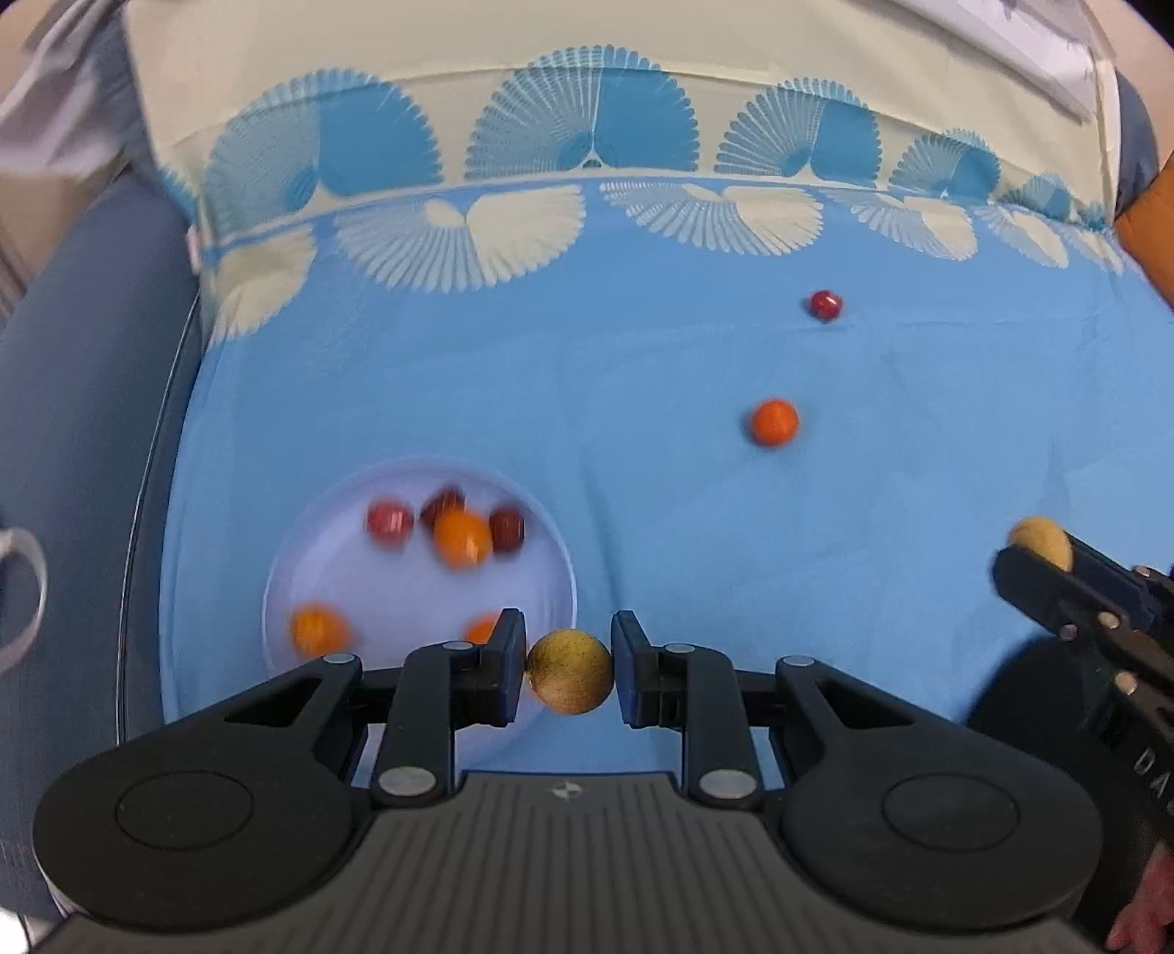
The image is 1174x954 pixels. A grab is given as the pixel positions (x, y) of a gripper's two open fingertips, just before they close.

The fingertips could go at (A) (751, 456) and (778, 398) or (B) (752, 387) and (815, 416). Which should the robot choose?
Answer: A

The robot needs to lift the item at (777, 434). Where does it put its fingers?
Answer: [[739, 411], [804, 445]]

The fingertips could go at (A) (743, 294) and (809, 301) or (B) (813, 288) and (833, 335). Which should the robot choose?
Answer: B

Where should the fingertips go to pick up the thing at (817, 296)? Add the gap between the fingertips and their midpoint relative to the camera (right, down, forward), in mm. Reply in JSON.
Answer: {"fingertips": [[790, 303], [854, 314]], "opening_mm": 72, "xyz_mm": [248, -178, 476]}

